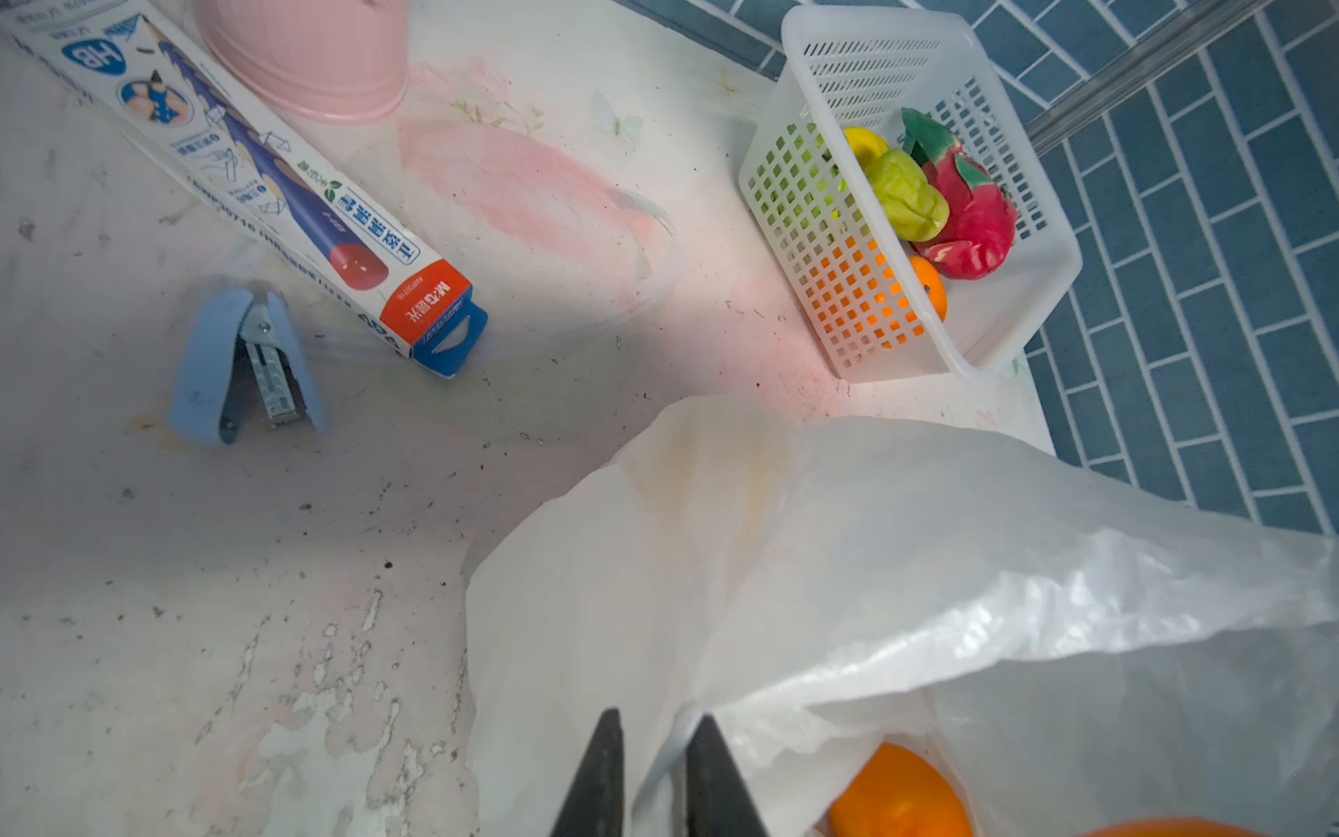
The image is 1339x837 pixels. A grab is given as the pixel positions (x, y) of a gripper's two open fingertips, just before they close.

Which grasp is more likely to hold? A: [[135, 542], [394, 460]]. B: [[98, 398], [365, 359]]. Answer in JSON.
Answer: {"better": "B", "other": "misses"}

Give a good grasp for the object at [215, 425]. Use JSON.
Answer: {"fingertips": [[156, 389], [334, 376]]}

